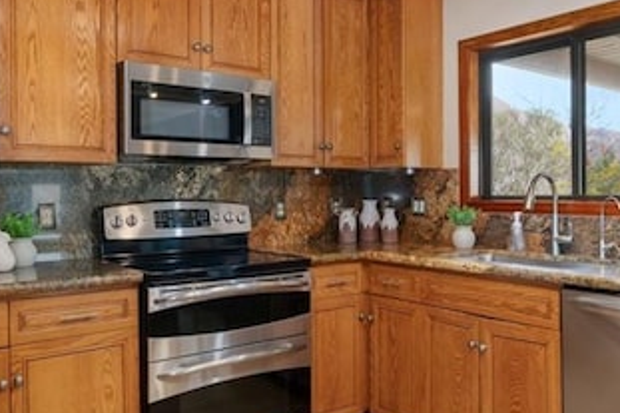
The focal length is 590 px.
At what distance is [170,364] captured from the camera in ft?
7.75

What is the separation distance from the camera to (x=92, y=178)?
284 cm

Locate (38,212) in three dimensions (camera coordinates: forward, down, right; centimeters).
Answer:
(271, 2, -118)

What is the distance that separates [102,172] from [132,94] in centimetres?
49

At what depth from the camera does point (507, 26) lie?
3.04 metres

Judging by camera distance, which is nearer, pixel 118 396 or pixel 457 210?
pixel 118 396

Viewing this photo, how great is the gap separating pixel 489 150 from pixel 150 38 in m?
1.89

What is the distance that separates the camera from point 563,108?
9.61 ft

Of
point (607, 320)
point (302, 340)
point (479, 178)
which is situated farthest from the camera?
point (479, 178)

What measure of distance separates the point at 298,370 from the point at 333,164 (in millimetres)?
1135

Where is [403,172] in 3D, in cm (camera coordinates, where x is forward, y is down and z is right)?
(367, -21, 59)

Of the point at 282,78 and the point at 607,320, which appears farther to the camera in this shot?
the point at 282,78

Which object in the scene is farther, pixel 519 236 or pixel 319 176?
pixel 319 176

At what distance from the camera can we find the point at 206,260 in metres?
2.74

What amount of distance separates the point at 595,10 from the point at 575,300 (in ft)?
4.51

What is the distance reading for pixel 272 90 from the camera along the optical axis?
297 centimetres

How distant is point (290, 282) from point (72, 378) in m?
0.93

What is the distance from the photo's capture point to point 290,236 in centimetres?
350

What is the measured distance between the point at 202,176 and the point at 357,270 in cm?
96

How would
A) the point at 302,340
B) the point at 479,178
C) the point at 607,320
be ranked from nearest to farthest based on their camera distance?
1. the point at 607,320
2. the point at 302,340
3. the point at 479,178

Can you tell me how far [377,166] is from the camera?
3.39 metres

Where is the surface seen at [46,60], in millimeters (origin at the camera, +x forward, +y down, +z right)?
(2435, -583, -1041)

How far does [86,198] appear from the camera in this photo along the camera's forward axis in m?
2.82
